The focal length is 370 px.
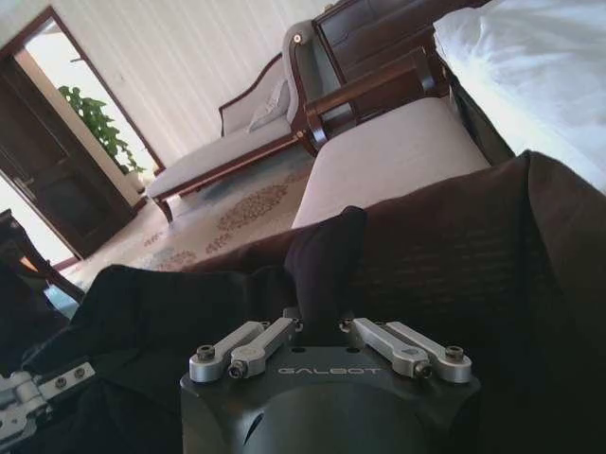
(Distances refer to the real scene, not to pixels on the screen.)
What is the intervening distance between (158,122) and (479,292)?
386.1 centimetres

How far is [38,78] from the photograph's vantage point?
379.6 centimetres

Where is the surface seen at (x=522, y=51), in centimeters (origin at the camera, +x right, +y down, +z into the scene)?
(33.8, -27.1, 55.8)

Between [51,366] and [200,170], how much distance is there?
9.656 feet

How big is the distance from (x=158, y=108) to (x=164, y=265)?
184.0 centimetres

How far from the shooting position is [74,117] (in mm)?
4072

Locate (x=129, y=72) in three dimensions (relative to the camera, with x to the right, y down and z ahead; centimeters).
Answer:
(-159.1, -148.4, 345.5)

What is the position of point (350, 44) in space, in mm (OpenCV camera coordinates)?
(370, -1326, 2638)

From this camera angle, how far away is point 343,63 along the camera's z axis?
2711 mm

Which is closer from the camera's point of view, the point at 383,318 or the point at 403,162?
the point at 383,318

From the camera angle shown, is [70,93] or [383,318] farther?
[70,93]

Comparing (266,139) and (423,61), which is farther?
(266,139)

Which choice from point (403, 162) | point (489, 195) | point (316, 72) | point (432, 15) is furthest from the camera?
point (316, 72)

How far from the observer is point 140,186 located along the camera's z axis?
4.935 metres

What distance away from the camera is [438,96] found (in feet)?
4.294

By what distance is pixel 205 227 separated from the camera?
9.114 ft

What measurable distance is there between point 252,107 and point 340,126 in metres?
0.803

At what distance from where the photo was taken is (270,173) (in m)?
3.150

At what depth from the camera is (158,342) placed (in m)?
0.276

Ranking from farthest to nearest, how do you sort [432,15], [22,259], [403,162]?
[432,15] > [22,259] > [403,162]

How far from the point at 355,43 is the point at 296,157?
98.2cm

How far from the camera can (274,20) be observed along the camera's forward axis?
120.50 inches

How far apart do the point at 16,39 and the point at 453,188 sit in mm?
4576
